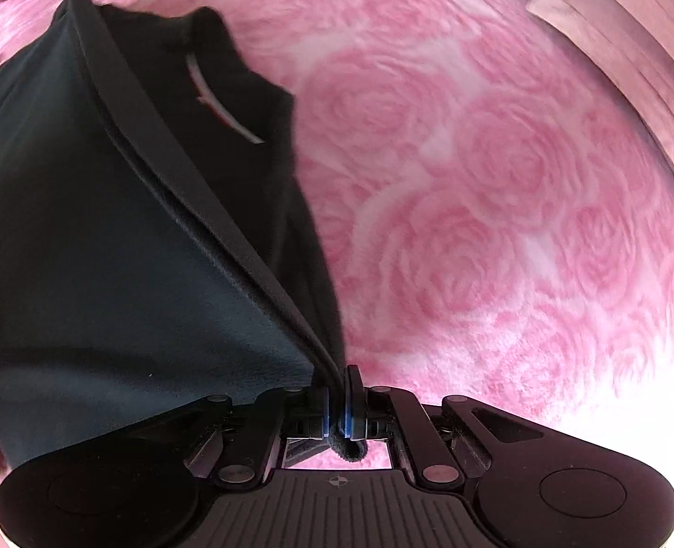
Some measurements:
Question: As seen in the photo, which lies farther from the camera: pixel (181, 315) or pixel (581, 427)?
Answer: pixel (581, 427)

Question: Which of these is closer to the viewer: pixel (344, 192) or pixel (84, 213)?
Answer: pixel (84, 213)

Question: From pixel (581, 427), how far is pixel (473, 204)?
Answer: 210 mm

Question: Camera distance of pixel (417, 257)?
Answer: 238 mm

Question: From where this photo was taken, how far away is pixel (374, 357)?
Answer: 222 mm

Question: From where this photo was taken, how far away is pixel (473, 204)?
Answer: 251 mm

